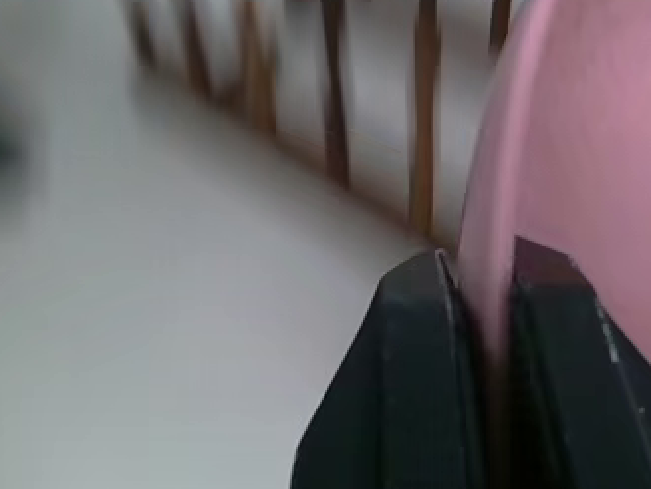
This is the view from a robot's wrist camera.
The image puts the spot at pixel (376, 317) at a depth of 7.5 centimetres.
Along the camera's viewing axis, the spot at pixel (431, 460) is 6.1 centimetres out.
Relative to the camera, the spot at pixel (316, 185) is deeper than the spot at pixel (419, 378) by 25.5 centimetres.
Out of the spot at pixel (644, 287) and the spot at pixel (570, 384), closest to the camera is the spot at pixel (570, 384).
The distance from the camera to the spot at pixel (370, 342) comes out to 7.4 centimetres.
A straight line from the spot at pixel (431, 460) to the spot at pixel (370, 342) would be 1.5 centimetres long.
